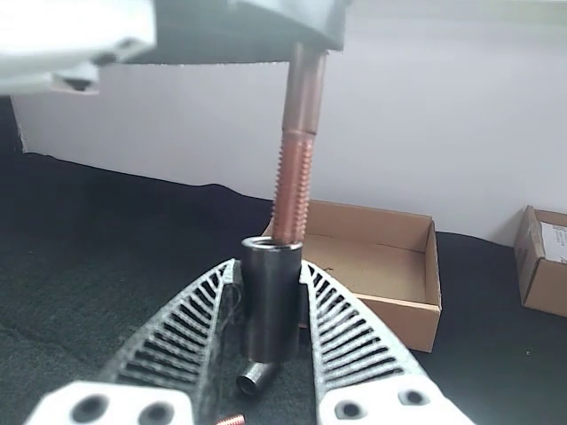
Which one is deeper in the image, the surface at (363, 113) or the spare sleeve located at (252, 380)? the surface at (363, 113)
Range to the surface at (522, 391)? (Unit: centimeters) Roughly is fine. roughly 28 centimeters
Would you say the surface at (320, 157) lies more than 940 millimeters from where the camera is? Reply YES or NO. NO
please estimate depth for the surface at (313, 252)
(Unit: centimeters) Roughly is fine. roughly 43 centimeters
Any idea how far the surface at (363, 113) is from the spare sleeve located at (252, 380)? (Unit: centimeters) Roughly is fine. roughly 30 centimeters
